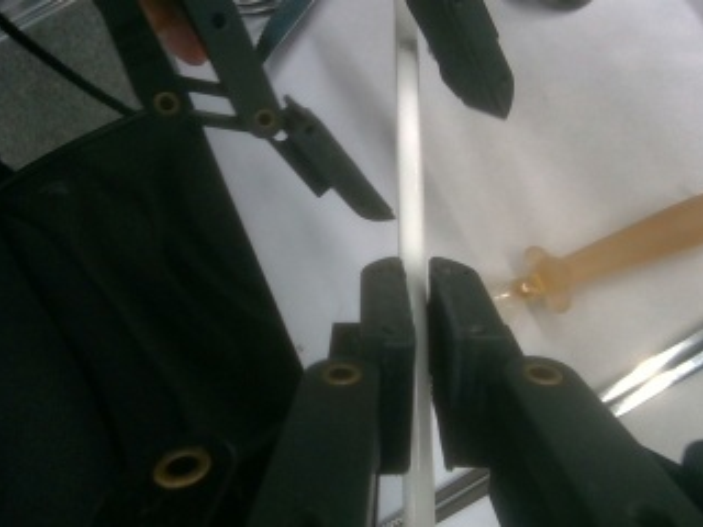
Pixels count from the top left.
whats closer to the camera the white chopstick at (409, 165) or the spot at (565, 330)
The white chopstick at (409, 165).
Of the two, the spot at (433, 308) and the spot at (154, 282), which one is farther back?
The spot at (154, 282).
Checking: how far is the spot at (295, 183) from my camera right now?
215mm.
distance camera the spot at (124, 416)
236mm.
camera to the spot at (532, 86) distance pls
205mm.
Would you say the spot at (655, 170) lies more than 400mm from where the camera is?
No.
How distant is the white chopstick at (409, 165) from the spot at (433, 308)?
30mm.
Please compute the straight-line distance between the spot at (565, 330) and the spot at (655, 170).
77mm.
